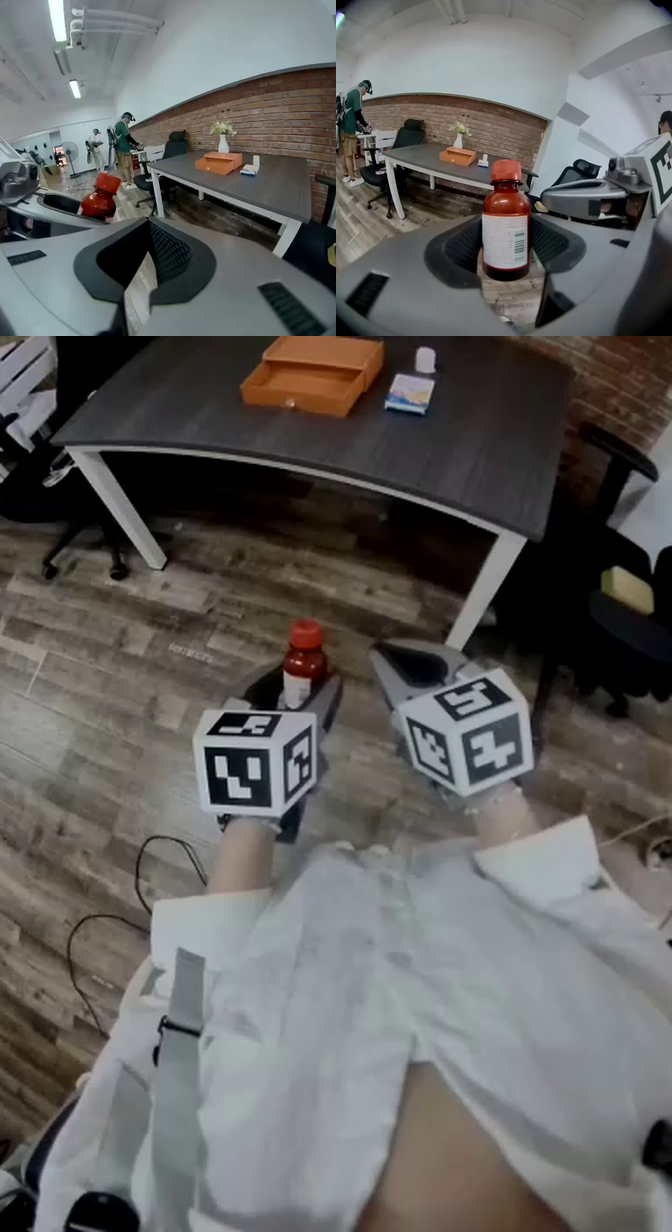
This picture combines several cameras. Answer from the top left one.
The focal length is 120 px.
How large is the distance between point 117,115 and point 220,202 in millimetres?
4033

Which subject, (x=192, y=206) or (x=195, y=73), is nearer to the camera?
(x=195, y=73)

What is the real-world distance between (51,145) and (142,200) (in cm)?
406.6

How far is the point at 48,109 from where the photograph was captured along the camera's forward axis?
2.393 m

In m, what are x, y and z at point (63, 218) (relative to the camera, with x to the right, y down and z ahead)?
(-0.095, 0.049, 0.080)

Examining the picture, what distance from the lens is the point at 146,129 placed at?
99.15 inches

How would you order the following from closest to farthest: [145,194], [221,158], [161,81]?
[221,158] < [161,81] < [145,194]

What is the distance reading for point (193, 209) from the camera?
1.497 m

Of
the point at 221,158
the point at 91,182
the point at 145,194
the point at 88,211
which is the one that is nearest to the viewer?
the point at 88,211

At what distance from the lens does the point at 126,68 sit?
2.203 m

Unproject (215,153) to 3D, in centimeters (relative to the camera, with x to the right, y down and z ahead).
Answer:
(37.0, -11.1, 89.3)

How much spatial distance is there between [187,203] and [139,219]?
64.24 inches

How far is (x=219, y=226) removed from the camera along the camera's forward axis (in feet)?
3.789

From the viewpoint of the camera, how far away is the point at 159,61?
4.449 feet

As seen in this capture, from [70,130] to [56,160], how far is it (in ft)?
4.206

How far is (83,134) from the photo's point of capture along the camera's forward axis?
3.304 meters

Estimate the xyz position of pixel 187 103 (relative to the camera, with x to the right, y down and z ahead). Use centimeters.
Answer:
(27.4, -84.6, 143.1)

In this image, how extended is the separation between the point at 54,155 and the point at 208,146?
481.2cm

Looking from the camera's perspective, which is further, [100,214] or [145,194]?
[145,194]

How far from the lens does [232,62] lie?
2.404ft

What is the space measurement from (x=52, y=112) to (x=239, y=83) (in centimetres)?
487.1

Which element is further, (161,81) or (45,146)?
(45,146)

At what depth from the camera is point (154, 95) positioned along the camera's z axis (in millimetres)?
1731
